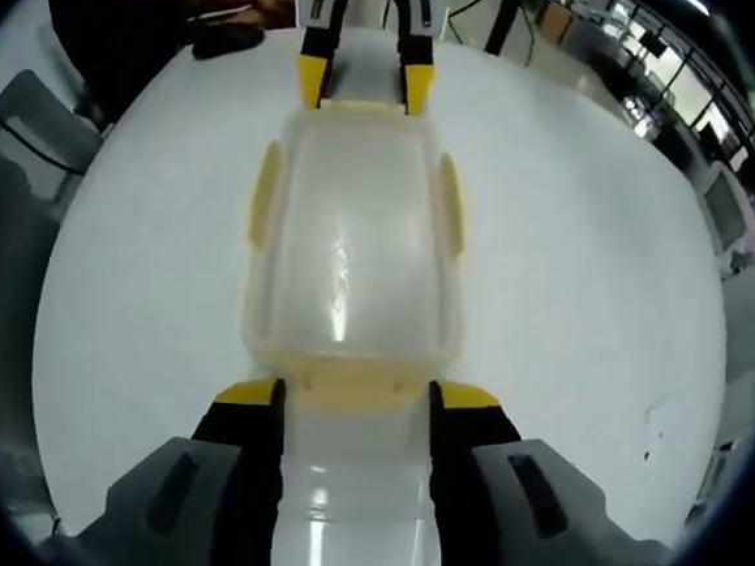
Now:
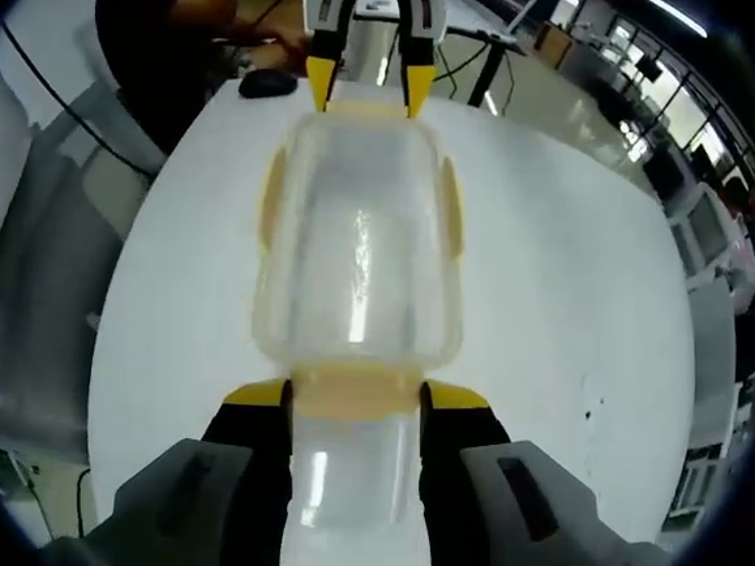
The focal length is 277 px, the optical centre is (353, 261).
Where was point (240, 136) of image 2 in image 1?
[182, 102]
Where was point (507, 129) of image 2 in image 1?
[532, 83]
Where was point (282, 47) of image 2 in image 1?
[257, 11]
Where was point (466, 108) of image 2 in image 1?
[482, 56]
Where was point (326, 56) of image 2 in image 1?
moved
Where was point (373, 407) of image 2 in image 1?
moved
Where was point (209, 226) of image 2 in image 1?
[126, 227]
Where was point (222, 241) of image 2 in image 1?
[137, 249]
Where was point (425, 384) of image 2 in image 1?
on the gripper
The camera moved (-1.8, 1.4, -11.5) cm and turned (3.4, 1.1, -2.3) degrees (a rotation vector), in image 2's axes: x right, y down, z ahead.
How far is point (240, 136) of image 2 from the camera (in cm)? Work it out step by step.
Same point in image 1: (182, 102)
Lens distortion: too large to triangulate
Depth by eye: about 32.9 cm
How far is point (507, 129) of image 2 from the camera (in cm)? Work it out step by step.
Same point in image 1: (532, 83)
Lens distortion: too large to triangulate
Depth by eye: about 39.3 cm
